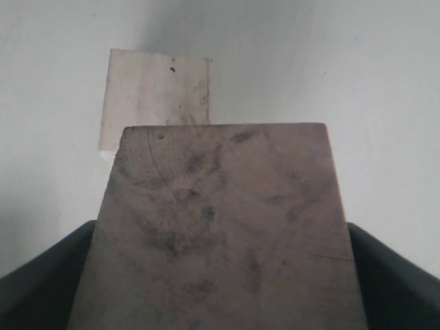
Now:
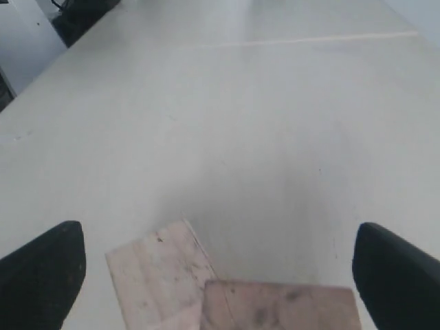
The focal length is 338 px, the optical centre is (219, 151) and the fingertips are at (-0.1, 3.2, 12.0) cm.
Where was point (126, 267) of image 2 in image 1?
[126, 78]
